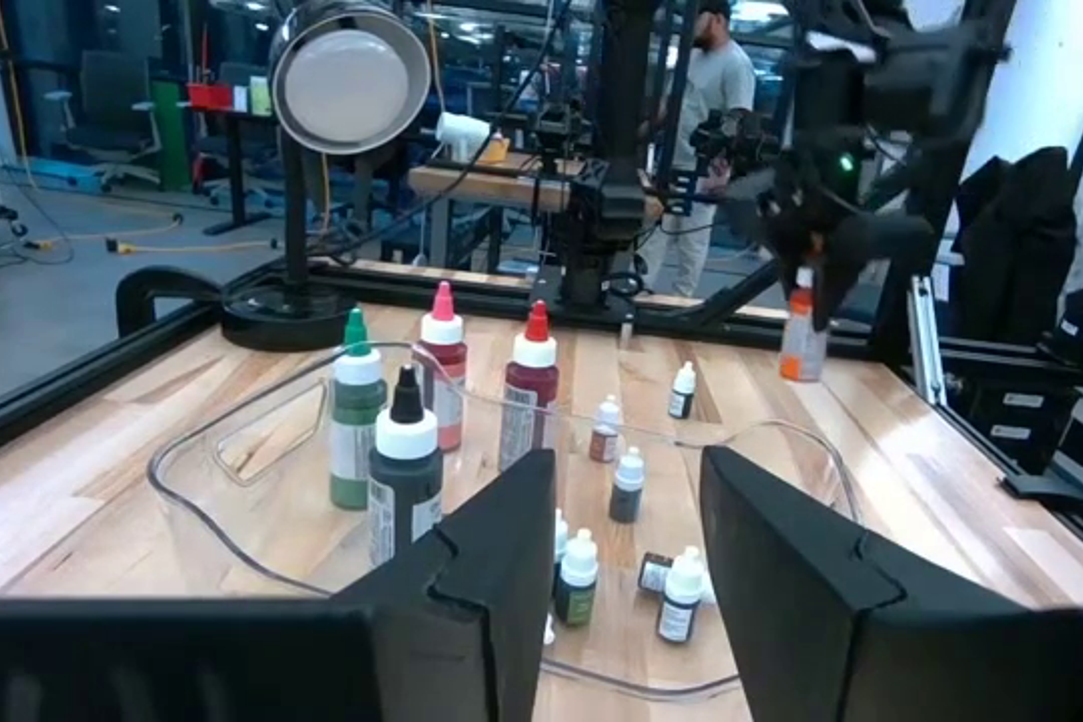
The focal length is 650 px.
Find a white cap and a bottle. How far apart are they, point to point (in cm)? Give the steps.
White cap: pixel (580, 550), depth ≈ 31.7 cm
Bottle: pixel (406, 468), depth ≈ 26.3 cm
Difference across the image ≈ 8.6 cm
Depth difference = 31.7 − 26.3 = 5.4 cm
Straight-line distance = √(difference across the image² + depth difference²) = √(8.6² + 5.4²) = 10.2 cm
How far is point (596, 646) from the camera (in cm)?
31.6
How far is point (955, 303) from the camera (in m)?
2.27
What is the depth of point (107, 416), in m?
0.46
